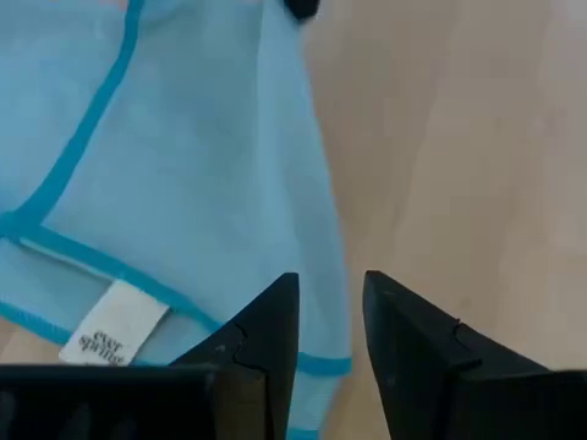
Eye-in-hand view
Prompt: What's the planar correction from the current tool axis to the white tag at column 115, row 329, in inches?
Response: 3.4 in left; 1.6 in down

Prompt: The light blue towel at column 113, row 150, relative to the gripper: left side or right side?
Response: Left

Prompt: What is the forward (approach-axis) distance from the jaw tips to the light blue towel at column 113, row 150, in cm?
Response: Approximately 9.8 cm

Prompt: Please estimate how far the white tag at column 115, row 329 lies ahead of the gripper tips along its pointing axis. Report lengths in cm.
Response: Approximately 4.2 cm

